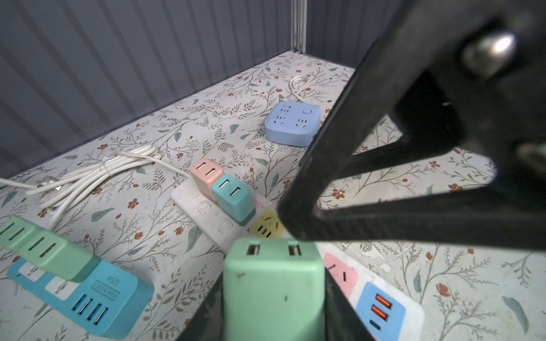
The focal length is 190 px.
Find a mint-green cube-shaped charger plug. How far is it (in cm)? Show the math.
Pixel: (273, 270)
Edges: (223, 289), (324, 289)
Size in pixels = 324 - 223 = 101 px
True size ≈ 3.9 cm
Depth = focal length * true size / size in pixels = 190 * 3.9 / 101 = 7.3 cm
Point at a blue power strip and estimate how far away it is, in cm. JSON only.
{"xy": [105, 304], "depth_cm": 18.5}
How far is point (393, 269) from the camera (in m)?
0.21
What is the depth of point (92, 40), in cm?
38.0
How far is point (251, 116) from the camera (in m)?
0.43
